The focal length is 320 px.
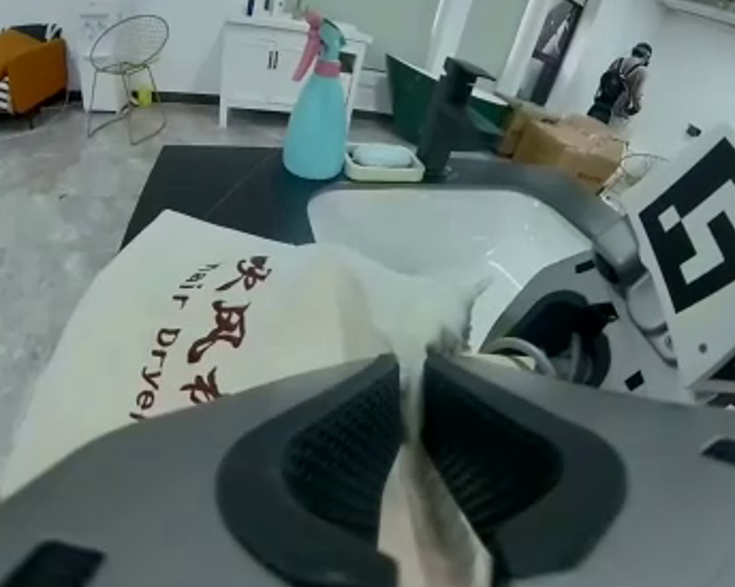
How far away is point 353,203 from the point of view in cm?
40.6

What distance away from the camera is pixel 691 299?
8.5 centimetres

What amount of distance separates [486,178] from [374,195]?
0.238m

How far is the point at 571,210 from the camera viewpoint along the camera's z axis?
514mm

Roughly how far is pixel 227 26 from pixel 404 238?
2100 mm

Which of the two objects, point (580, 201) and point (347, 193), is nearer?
point (347, 193)

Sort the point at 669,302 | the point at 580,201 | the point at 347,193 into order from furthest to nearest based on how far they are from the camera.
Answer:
the point at 580,201 > the point at 347,193 > the point at 669,302

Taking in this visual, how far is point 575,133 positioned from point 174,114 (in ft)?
11.061

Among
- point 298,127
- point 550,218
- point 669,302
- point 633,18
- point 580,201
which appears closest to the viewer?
point 669,302

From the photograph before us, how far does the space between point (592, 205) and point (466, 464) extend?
2.161 feet

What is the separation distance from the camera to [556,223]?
482 millimetres

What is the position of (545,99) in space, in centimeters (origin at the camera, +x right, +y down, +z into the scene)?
(222.7, -232.5, 311.4)

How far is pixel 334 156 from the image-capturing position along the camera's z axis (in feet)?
1.255

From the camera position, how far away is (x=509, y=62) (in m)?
2.537

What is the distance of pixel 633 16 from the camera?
2.121 metres

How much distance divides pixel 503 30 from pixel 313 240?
3.429 m

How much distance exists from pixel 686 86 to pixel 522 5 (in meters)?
2.580

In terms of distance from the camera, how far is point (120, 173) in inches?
57.16

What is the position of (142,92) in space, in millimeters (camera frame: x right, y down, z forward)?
(-1807, -1415, 1920)

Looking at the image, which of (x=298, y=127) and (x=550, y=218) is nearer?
(x=298, y=127)

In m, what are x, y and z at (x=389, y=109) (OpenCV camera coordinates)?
(0.186, -1.687, 2.638)

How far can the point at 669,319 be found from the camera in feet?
0.307

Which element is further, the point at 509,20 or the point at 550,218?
the point at 509,20
